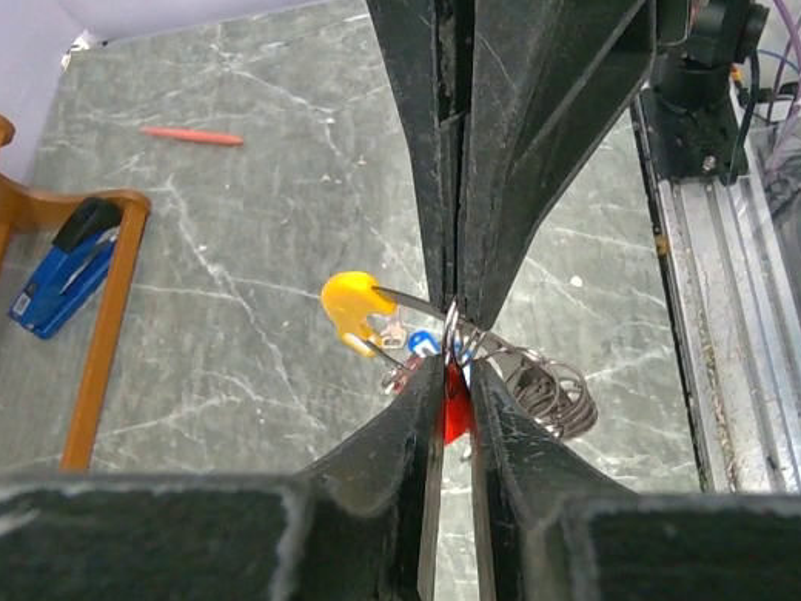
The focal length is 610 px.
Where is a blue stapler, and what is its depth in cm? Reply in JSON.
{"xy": [70, 273], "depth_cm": 60.5}
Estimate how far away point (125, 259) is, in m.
0.62
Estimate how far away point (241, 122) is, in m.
0.69
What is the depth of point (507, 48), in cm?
10.1
